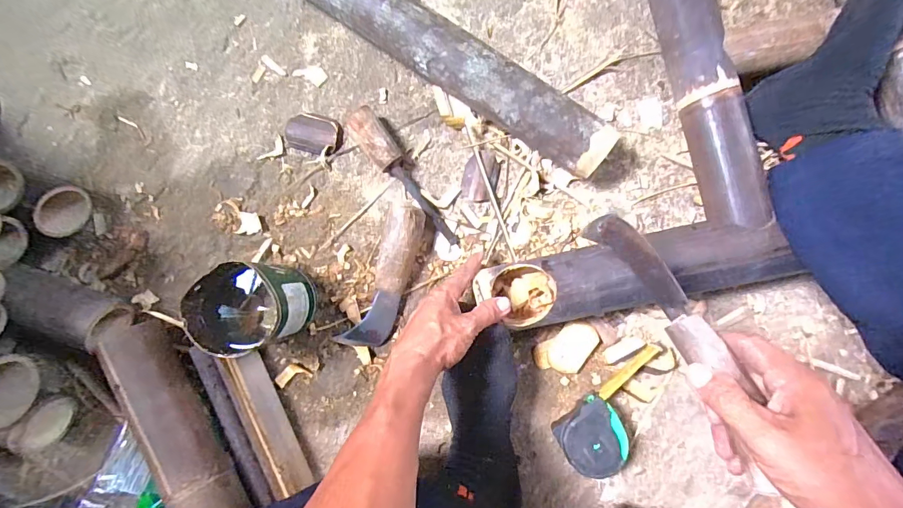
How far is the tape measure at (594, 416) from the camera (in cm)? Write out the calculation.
Endpoints: (554, 438), (662, 348)
True span: about 17.0 cm
Apparent span = sqrt((662 - 554)^2 + (438 - 348)^2) = 141 px
Focal length: about 420 px
Distance from the camera = focal length * true span / apparent span = 420 * 17.0 / 141 = 50.6 cm
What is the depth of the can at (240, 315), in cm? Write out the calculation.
Endpoints: (180, 308), (316, 308)
True span: about 16.2 cm
Apparent span = 316 - 180 = 136 px
Distance from the camera = focal length * true span / apparent span = 420 * 16.2 / 136 = 50.0 cm
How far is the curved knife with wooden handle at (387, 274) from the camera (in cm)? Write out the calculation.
Endpoints: (418, 207), (359, 346)
True span: about 19.3 cm
Apparent span = sqrt((418 - 359)^2 + (346 - 207)^2) = 151 px
Distance from the camera = focal length * true span / apparent span = 420 * 19.3 / 151 = 53.7 cm
